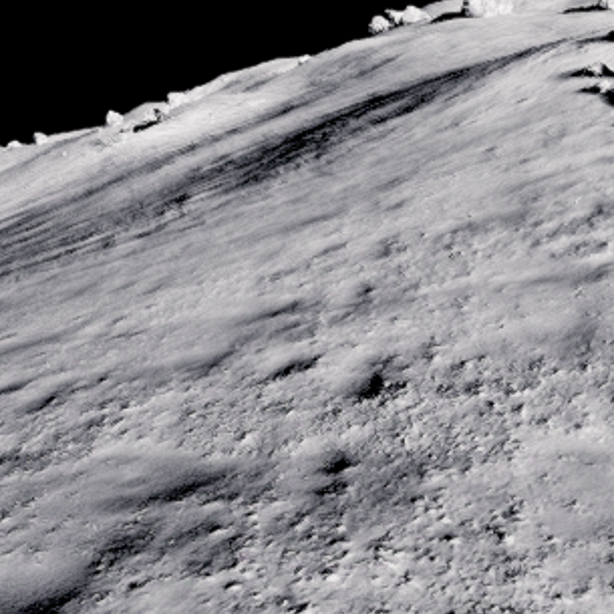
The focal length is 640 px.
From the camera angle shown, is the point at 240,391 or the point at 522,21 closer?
the point at 240,391

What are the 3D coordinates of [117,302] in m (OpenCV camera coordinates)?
(-3.48, -0.08, 11.37)

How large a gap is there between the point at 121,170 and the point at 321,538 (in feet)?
123

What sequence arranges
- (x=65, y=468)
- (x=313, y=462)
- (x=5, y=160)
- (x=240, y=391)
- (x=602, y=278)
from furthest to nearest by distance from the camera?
(x=5, y=160) → (x=602, y=278) → (x=240, y=391) → (x=65, y=468) → (x=313, y=462)

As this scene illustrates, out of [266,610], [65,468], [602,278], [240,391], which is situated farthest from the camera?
[602,278]

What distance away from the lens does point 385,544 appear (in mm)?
4714

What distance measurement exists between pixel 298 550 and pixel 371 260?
21.2 ft

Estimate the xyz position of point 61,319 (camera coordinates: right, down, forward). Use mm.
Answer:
(-4513, 222, 11238)

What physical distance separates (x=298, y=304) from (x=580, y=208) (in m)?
4.66

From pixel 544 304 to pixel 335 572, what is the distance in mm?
4858

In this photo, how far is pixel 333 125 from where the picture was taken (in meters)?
24.7

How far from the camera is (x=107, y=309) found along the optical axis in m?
11.2

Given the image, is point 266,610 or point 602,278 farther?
point 602,278

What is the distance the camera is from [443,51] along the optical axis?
48956mm

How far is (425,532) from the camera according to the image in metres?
4.82

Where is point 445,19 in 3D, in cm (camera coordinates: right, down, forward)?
(1432, -3089, 7204)

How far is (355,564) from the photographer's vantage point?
453 centimetres

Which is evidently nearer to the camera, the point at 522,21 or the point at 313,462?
the point at 313,462

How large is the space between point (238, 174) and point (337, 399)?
52.3 ft

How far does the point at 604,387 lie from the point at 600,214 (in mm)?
4749

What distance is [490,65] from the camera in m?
25.0

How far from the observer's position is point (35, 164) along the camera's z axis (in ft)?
155

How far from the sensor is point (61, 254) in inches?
700
